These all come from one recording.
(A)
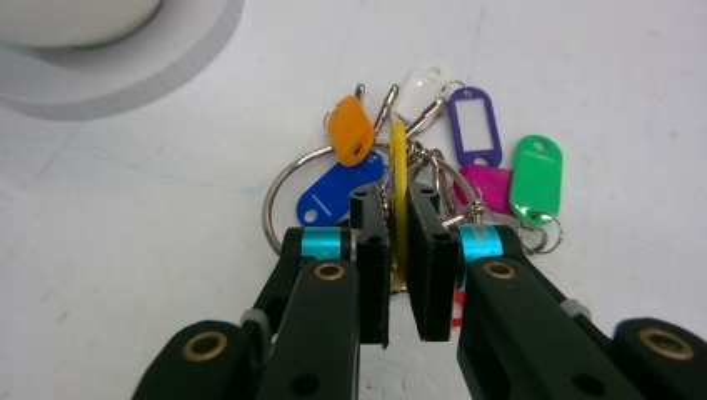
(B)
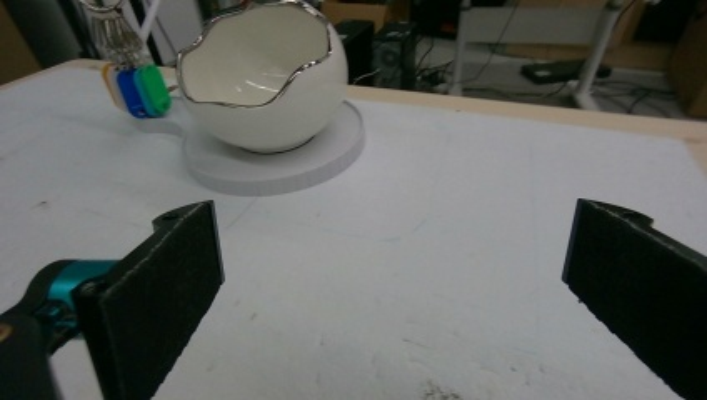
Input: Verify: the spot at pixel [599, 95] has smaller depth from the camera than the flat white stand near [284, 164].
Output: No
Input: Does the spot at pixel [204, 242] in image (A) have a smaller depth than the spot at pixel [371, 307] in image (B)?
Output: Yes
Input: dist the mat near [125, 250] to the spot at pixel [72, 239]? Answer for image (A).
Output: 1 inch
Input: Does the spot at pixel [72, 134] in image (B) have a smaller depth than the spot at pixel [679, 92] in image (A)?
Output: No
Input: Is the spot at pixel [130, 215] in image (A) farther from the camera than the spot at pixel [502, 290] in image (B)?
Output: No
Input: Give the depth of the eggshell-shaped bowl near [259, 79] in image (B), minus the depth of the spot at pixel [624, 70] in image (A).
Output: 6 inches
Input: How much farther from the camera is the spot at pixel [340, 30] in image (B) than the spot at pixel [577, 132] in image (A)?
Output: 59 inches
